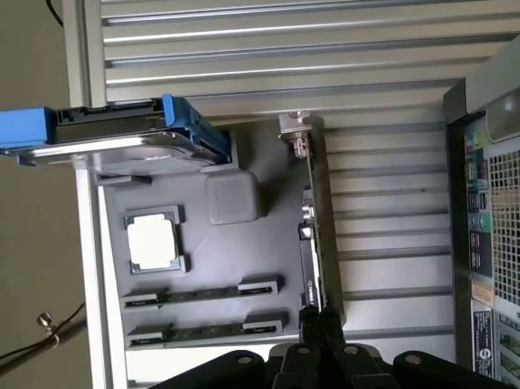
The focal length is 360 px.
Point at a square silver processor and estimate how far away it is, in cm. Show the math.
Pixel: (150, 228)
Endpoints: (151, 209), (158, 270)
Size in pixels = √((158 - 151)² + (270 - 209)²) = 61 px
Real size ≈ 5.8 cm
Distance from the camera = focal length × real size / size in pixels = 360 × 5.8 / 61 = 34.2 cm
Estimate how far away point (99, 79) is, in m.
0.349
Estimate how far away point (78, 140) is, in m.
0.196
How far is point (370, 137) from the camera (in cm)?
34.1
